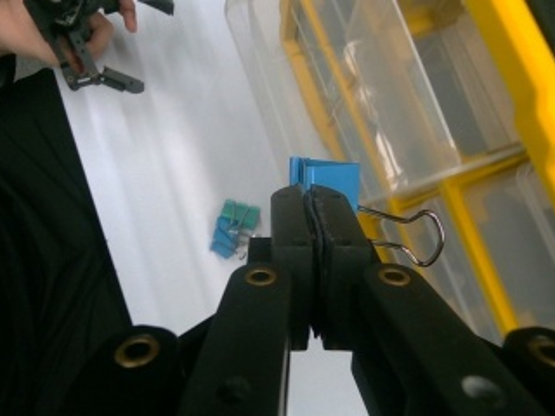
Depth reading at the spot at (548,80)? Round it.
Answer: I'd estimate 6 in.
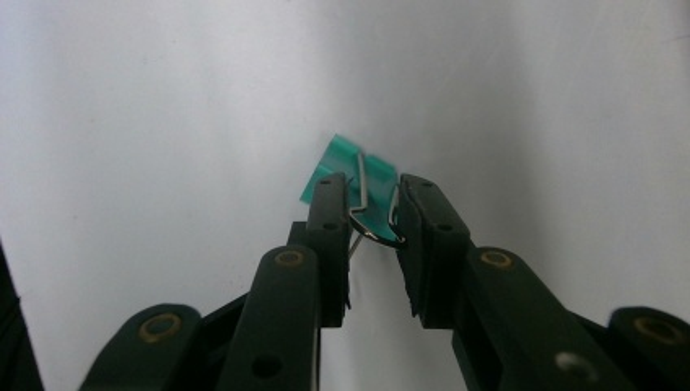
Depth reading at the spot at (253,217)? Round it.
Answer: I'd estimate 5 in.
